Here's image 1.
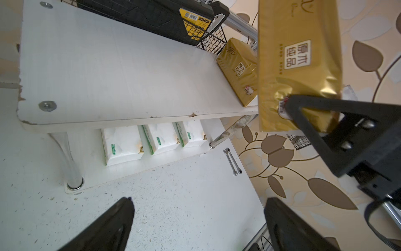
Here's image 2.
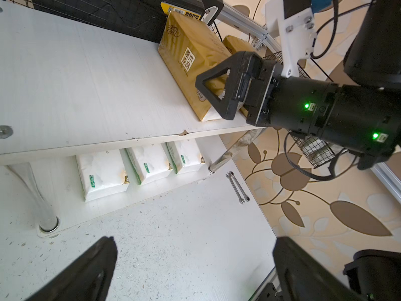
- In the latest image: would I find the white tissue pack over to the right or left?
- Left.
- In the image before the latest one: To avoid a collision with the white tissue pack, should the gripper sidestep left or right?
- Right.
